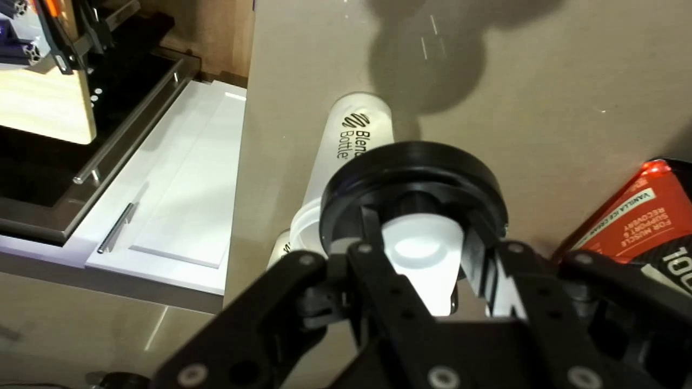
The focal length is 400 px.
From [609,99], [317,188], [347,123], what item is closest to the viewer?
[317,188]

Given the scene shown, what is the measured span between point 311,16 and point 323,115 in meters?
0.10

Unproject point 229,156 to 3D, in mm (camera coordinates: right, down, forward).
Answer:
(-333, -108, 1110)

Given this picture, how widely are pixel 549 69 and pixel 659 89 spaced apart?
4.47 inches

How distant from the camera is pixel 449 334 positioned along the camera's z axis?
8.8 cm

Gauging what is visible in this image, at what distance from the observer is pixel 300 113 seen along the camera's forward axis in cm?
43.6

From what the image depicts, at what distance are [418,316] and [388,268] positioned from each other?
1.15 inches

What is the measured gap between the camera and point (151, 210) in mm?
907

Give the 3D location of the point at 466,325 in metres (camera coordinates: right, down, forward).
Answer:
(0.029, 0.031, 0.096)

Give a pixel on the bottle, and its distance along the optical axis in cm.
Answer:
[354, 127], 35.8 cm

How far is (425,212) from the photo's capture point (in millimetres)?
160

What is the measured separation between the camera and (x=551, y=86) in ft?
1.29

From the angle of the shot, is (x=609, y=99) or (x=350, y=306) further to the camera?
(x=609, y=99)

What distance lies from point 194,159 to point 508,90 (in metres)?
0.89

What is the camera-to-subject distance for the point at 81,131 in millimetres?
644

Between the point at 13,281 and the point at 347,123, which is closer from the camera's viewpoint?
the point at 347,123

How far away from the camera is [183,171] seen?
40.51 inches

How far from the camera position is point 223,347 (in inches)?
3.37
